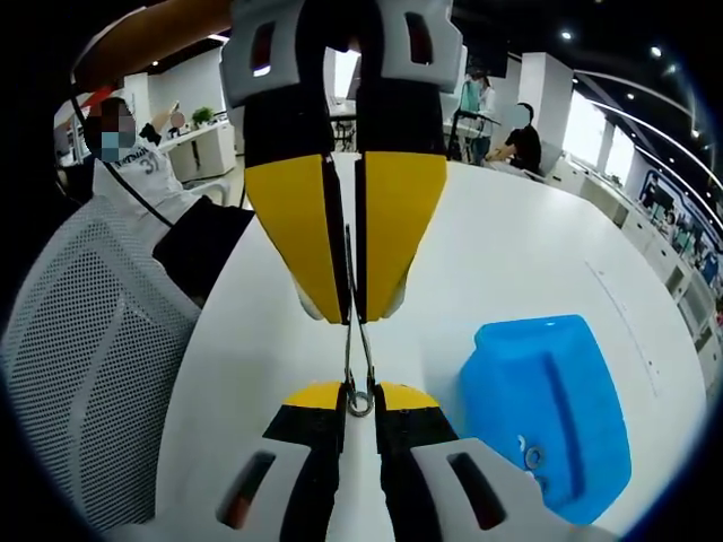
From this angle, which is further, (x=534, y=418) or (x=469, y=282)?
(x=469, y=282)

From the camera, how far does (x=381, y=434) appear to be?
6.9 centimetres

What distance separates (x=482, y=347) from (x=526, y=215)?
410mm

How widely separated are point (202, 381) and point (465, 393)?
201mm

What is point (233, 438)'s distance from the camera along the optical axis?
0.383 feet

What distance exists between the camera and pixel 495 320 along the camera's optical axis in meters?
0.205

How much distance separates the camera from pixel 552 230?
1.182 feet

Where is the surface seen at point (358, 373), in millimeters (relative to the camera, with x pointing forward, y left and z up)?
(165, 4, -71)

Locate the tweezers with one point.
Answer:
[349, 334]

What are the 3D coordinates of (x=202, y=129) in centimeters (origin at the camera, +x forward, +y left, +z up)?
(228.3, 224.0, 204.0)

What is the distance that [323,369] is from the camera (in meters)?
0.166

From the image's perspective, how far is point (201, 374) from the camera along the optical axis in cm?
14.8

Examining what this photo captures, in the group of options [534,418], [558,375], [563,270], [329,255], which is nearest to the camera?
[329,255]

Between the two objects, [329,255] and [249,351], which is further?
[249,351]

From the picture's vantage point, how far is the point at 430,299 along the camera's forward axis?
22.2 cm

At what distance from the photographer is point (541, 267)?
0.271 meters

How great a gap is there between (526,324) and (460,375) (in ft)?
0.208

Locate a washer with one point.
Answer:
(359, 402)

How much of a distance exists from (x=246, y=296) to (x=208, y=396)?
0.345 ft
